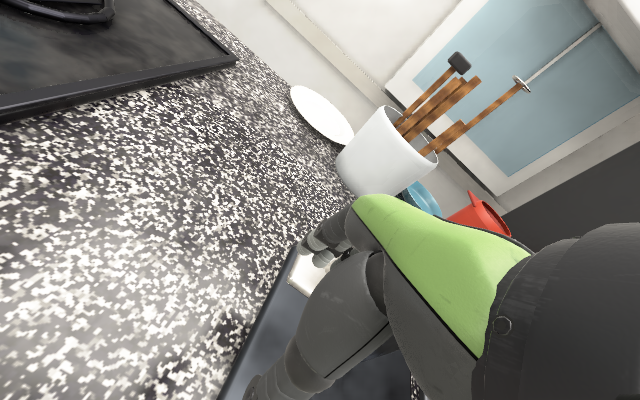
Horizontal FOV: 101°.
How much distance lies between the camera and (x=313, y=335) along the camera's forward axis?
92mm

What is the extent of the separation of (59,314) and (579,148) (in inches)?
71.17

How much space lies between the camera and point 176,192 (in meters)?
0.38

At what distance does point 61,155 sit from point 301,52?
4.065 feet

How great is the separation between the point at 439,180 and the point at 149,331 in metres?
1.52

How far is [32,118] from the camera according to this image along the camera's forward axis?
320 millimetres

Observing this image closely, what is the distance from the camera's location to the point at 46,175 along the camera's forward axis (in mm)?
295

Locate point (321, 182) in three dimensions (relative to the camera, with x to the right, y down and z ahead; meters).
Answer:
(0.004, -0.042, 0.640)

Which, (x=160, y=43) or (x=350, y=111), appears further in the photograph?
(x=350, y=111)

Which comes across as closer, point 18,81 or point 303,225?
point 18,81

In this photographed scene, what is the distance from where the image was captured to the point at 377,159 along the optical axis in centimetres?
63.3

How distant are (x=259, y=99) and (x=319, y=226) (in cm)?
60.2

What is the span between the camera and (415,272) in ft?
0.23

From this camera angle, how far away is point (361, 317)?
0.08 meters

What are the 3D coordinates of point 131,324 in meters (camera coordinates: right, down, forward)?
(-0.188, 0.124, 0.265)

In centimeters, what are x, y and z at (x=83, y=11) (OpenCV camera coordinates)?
(-40.6, -32.4, 45.5)

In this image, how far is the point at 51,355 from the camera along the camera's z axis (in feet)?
0.72

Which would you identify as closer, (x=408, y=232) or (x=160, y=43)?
(x=408, y=232)

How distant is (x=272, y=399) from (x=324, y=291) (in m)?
0.05

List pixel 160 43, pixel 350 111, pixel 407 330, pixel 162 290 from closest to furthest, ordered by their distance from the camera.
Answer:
pixel 407 330 < pixel 162 290 < pixel 160 43 < pixel 350 111

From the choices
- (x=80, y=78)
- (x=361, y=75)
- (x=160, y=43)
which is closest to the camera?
(x=80, y=78)

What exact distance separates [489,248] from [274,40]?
152.4 centimetres

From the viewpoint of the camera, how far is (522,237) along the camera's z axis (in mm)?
792
